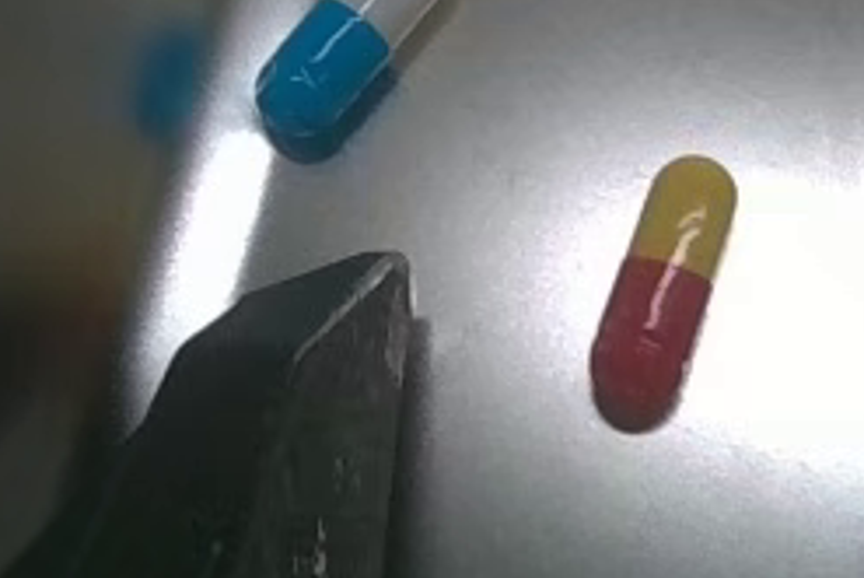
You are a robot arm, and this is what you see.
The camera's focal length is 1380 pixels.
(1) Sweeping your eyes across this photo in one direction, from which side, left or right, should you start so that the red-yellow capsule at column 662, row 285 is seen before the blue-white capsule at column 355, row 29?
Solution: right
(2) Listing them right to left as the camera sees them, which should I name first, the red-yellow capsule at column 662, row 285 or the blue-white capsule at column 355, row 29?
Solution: the red-yellow capsule
